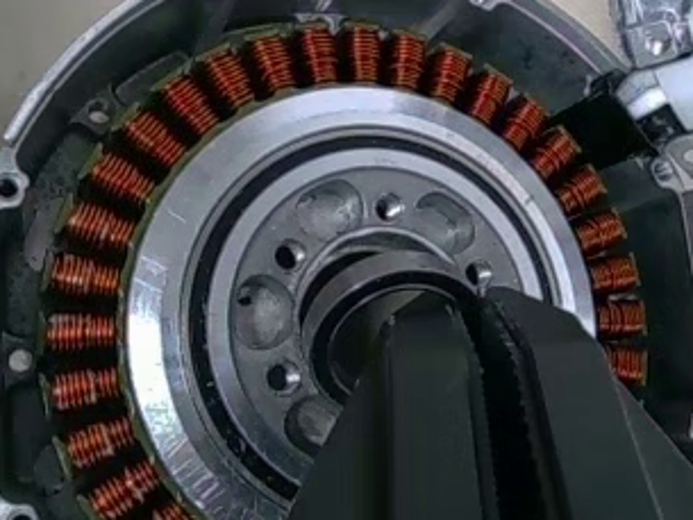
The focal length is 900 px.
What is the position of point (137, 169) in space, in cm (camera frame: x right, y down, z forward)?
(-2.4, -1.1, 10.5)

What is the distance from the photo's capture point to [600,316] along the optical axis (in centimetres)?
12.0

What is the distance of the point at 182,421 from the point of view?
101 millimetres

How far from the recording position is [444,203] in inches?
4.48

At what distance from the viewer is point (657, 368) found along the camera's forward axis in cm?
12.2

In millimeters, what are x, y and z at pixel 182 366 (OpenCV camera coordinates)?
(-18, 12, 101)

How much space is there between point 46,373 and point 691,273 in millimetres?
82

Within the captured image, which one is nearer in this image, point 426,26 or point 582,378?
point 582,378

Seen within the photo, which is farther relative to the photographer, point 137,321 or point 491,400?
point 137,321

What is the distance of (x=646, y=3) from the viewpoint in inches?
4.44

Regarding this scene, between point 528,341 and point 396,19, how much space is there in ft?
0.19

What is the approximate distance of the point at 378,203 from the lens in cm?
11.1

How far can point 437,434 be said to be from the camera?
0.218 feet

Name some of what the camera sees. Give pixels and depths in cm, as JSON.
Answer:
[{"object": "motor housing", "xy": [126, 355], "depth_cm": 10.0}]

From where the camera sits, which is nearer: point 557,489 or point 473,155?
point 557,489

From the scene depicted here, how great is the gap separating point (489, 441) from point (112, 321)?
0.05 metres

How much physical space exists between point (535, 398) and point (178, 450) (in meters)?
0.05

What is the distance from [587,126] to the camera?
0.12 m
